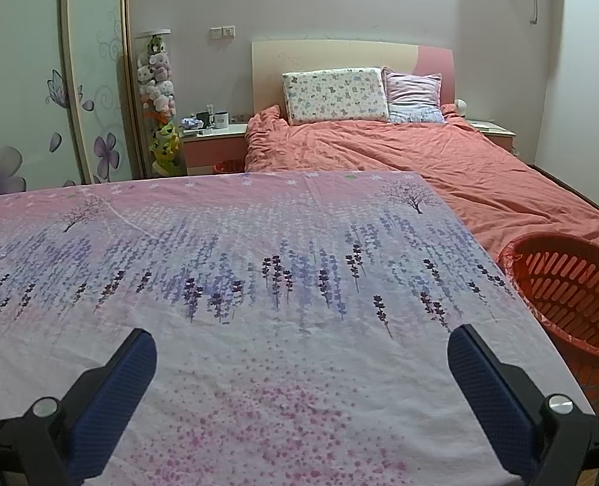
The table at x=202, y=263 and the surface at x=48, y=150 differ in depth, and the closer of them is the table at x=202, y=263.
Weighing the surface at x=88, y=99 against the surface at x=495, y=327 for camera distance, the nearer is the surface at x=495, y=327.
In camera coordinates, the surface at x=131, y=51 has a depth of 2.0 m.
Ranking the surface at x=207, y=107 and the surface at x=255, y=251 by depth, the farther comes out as the surface at x=207, y=107.
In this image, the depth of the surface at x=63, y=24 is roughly 1.2 m.
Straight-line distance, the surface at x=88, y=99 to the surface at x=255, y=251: 1.7 m.
